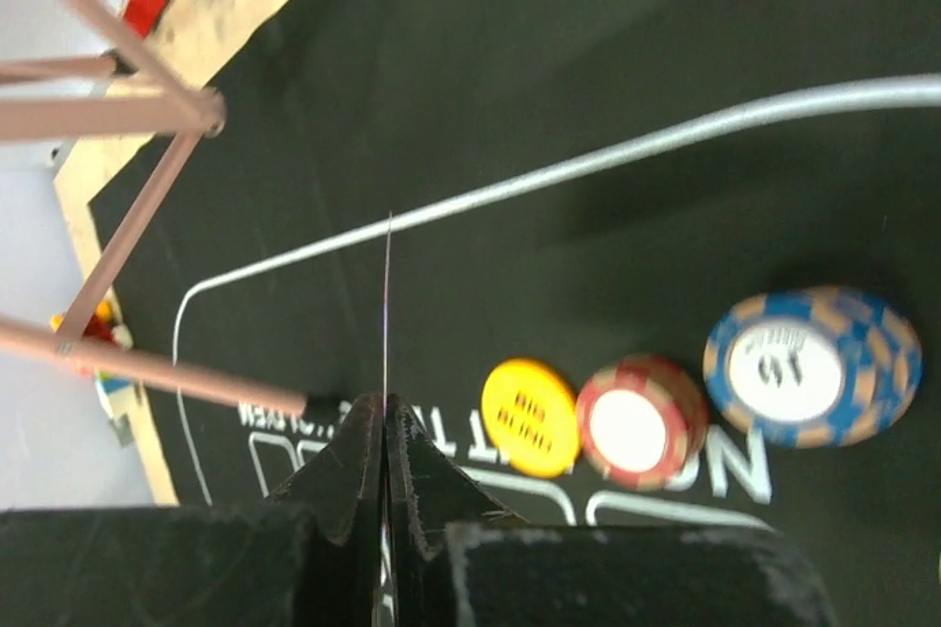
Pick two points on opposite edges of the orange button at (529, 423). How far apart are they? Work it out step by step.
Actual size ≈ 5.2 cm
Edge pixels: (522, 358), (536, 477)
Apparent size = √((536 - 522)² + (477 - 358)²) = 120 px
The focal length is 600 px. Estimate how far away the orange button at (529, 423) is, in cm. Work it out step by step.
Depth = focal length × actual size / apparent size = 600 × 5.2 / 120 = 26.0 cm
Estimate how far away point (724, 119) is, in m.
0.166
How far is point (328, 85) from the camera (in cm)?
29.1
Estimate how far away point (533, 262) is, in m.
0.228
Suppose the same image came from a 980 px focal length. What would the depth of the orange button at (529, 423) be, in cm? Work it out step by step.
Depth = focal length × actual size / apparent size = 980 × 5.2 / 120 = 42.5 cm
